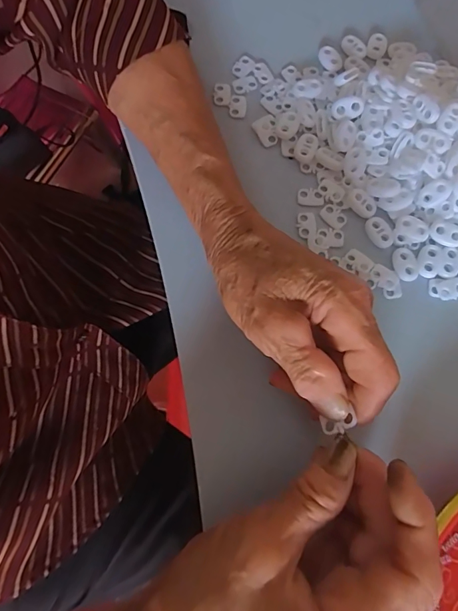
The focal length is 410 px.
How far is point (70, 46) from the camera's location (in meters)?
0.251

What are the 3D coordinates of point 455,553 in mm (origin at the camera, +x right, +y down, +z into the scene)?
(120, 125, 226)

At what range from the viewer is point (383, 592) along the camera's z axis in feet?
0.549

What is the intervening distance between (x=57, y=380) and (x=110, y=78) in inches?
10.08

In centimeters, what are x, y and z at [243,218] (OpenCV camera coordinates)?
(0.9, -5.0, 22.0)

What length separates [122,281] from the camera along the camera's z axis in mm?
429

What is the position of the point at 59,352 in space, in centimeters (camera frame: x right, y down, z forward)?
(-12.8, 3.0, 34.4)

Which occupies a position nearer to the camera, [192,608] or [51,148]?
[192,608]

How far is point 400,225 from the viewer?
257 mm

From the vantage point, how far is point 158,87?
0.782 feet

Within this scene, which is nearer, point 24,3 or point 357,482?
point 357,482

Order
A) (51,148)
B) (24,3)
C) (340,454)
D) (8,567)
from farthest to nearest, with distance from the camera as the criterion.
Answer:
(51,148) → (8,567) → (24,3) → (340,454)

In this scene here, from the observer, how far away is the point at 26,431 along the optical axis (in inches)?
14.77

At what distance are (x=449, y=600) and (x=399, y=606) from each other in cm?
8.6

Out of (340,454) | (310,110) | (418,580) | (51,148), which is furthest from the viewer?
(51,148)

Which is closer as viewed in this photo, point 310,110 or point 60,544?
point 310,110

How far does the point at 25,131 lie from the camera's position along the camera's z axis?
82.4 cm

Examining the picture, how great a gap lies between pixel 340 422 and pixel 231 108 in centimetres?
22.4

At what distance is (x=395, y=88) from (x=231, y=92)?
0.385 ft

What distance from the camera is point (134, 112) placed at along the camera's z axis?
0.814ft

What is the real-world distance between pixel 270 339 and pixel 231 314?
0.092 feet

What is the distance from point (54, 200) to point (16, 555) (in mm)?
300

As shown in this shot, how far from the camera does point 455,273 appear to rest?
0.824ft
